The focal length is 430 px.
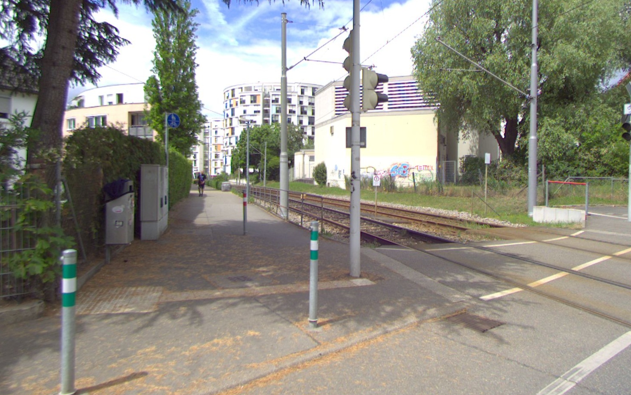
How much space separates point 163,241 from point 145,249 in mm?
767

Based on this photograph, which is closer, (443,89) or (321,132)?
(443,89)

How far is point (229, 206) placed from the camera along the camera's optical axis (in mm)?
17467

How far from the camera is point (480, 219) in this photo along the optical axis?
16.3 meters

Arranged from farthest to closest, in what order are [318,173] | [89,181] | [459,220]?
1. [318,173]
2. [459,220]
3. [89,181]

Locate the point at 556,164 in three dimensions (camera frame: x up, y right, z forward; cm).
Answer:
(203, 1555, 2699)

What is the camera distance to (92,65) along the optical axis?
8.12 meters

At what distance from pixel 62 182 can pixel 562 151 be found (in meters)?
29.4

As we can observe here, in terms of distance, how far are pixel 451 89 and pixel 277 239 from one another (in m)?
25.5

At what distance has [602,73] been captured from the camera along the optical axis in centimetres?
2639

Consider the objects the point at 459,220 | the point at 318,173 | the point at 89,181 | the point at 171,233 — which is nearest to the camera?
the point at 89,181

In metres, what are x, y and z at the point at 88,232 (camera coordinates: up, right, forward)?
(-0.45, -3.03, 5.83)

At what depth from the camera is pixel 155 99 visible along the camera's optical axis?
1578 inches

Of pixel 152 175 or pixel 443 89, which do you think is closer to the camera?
pixel 152 175

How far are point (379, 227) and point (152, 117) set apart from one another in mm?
31891

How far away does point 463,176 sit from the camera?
34.3m

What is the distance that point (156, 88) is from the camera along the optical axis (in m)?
39.3

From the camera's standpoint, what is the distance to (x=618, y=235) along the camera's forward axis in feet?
33.7

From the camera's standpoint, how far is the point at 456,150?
4267 cm

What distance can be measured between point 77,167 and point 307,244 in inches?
172

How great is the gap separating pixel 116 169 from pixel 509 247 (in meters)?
7.61

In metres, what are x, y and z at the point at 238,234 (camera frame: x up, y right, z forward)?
(-0.76, -1.64, 9.18)

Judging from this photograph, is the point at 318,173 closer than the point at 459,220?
No
